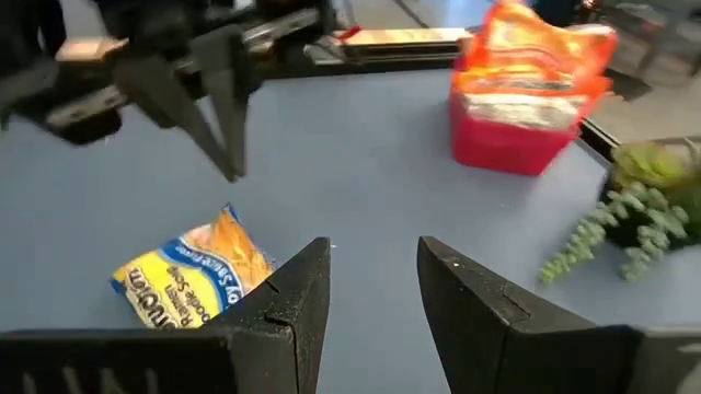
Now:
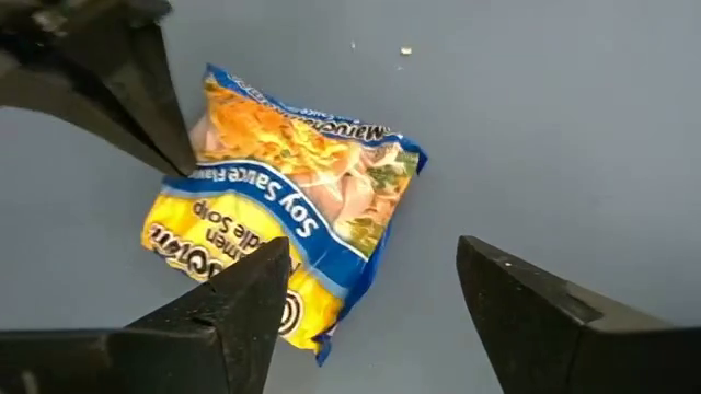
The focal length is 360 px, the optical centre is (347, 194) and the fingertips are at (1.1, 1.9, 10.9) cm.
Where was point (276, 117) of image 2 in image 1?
[250, 245]
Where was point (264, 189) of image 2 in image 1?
[221, 277]
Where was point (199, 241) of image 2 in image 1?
[159, 288]
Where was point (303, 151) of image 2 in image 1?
[255, 268]
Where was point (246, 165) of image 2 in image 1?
[217, 260]
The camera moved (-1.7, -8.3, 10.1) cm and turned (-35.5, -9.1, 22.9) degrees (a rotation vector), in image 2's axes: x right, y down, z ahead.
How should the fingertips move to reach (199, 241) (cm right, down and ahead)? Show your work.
Same point in image 1: (159, 288)
Lens distortion: small
With the camera's turn undone = (159, 288) rotated by (35.5, 9.1, -22.9) degrees = (233, 116)
Disparity in y = 116 - 241 = -125 px
Pixels from centre = 116 - 194 = -78 px
Depth = (focal length * move down - pixels from centre * move ahead) / disparity = (360 * (-8.3) - (-78) * 10.1) / (-125) = (-2988 - (-787.8)) / (-125) = -2200.2 / (-125) = 17.6 cm
Right of the camera = (x - centre x) * depth / focal length = (199 - 347) * 17.6 / 360 = -7.2 cm
Down from the camera = (y - centre y) * depth / focal length = (241 - 194) * 17.6 / 360 = 2.3 cm
Offset = (right, down, depth) - fingertips = (-7.2, 2.3, 17.6) - (1.1, 1.9, 10.9) = (-8.3, 0.4, 6.7) cm
Is that point where the fingertips would close? no
